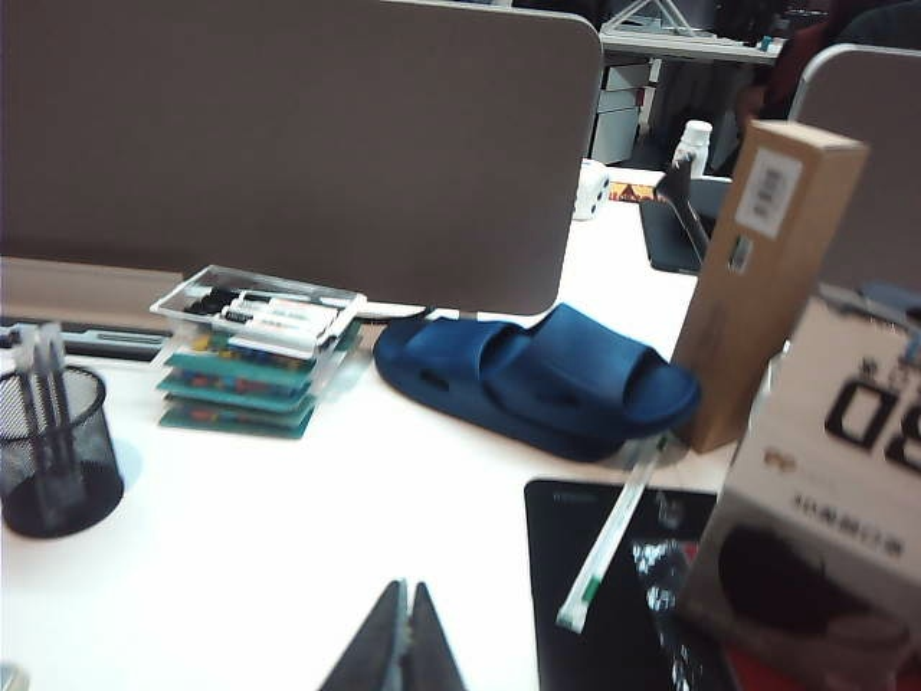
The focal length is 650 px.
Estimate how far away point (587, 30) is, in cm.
60.5
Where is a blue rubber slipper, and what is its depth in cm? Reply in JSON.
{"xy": [564, 385], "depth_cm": 56.4}
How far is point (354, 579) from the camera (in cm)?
46.7
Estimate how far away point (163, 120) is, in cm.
66.5
